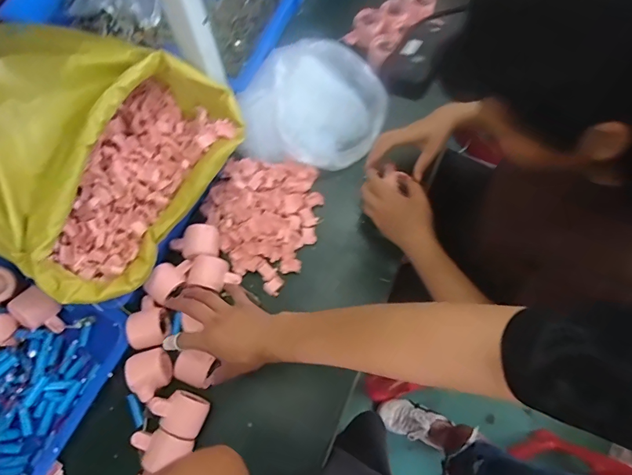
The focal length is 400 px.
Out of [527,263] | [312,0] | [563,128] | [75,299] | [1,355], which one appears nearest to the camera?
[563,128]

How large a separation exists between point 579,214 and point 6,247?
0.69 m

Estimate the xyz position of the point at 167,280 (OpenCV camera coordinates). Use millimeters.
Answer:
(-238, 69, 650)

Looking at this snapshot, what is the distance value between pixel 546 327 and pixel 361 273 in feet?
1.32

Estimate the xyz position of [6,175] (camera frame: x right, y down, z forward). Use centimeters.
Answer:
(-39.0, -7.8, 50.8)

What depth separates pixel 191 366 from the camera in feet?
1.99

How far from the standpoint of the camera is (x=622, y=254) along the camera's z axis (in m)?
0.41

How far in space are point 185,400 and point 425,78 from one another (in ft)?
1.70

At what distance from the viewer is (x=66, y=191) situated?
0.53 meters

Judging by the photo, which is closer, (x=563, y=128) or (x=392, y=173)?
(x=563, y=128)

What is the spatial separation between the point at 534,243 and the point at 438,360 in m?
0.20

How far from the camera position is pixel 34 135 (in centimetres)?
53.6

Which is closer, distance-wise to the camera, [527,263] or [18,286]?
[527,263]

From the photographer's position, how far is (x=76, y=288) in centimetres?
53.1

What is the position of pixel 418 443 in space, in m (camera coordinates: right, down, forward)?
(0.303, 0.611, 1.198)

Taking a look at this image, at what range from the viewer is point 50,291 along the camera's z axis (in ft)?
1.70

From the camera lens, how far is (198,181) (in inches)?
25.28

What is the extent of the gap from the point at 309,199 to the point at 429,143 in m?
0.23

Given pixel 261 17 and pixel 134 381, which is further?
pixel 261 17

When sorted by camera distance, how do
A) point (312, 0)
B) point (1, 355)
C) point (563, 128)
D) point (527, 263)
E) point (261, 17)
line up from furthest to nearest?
point (312, 0), point (261, 17), point (1, 355), point (527, 263), point (563, 128)

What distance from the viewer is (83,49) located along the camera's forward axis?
1.924 feet

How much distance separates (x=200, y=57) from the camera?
0.61 metres

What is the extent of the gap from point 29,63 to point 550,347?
67.8cm
